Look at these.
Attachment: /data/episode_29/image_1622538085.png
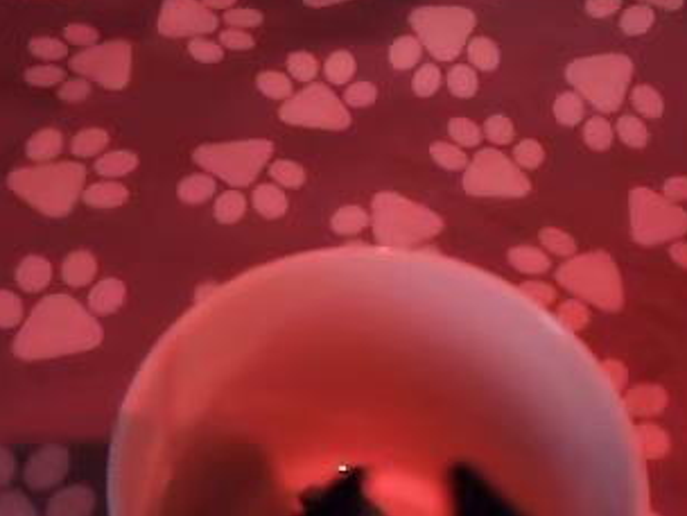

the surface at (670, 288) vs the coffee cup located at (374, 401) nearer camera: the coffee cup located at (374, 401)
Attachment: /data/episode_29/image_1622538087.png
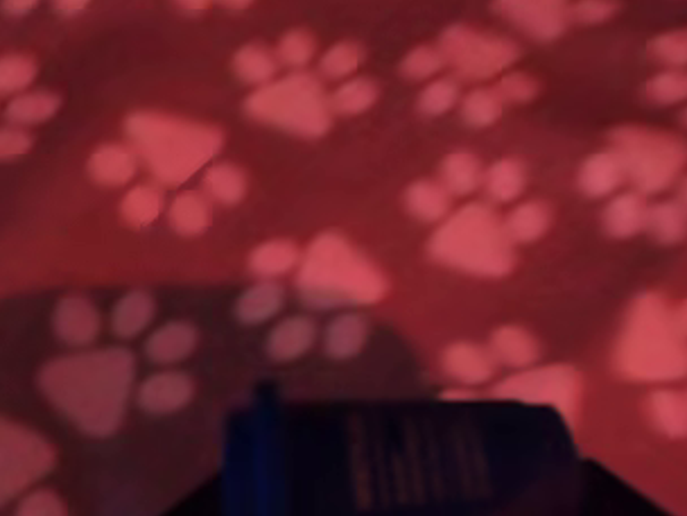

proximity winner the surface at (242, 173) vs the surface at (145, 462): the surface at (145, 462)
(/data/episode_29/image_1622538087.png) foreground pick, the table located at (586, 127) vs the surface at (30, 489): the surface at (30, 489)
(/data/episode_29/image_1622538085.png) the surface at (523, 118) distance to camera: 0.303 m
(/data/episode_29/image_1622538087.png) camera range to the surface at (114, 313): 0.218 m
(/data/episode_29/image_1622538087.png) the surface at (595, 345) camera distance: 0.222 m
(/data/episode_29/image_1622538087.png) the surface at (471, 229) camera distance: 0.235 m
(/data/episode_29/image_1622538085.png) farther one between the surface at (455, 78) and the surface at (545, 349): the surface at (455, 78)
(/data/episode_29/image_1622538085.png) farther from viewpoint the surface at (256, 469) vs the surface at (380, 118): the surface at (380, 118)
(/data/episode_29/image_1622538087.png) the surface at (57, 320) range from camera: 0.214 m
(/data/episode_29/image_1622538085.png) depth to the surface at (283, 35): 0.316 m
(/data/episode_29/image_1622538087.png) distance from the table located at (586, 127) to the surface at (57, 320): 0.132 m
